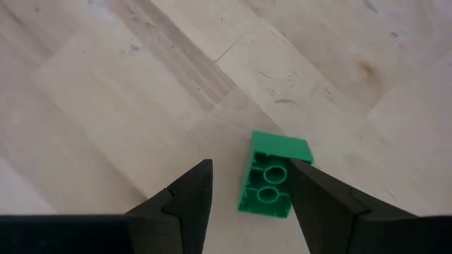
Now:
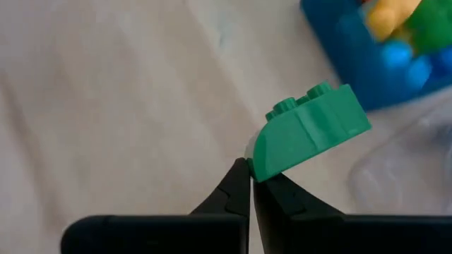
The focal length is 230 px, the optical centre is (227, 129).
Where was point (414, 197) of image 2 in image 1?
out of view
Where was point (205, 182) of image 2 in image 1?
out of view
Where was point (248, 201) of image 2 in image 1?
on the gripper
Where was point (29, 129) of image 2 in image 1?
out of view
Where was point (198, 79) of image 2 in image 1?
out of view
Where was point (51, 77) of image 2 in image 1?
out of view
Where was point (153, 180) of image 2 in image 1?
out of view
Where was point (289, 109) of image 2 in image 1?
moved
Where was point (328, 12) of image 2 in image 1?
out of view
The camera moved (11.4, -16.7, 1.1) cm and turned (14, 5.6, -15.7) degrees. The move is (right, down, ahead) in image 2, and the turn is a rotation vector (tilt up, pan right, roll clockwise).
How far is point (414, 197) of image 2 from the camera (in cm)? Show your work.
Same point in image 1: out of view, so can't triangulate
Estimated depth ~ 24.8 cm
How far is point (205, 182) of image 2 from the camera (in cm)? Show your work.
Same point in image 1: out of view, so can't triangulate
Estimated depth ~ 20.9 cm
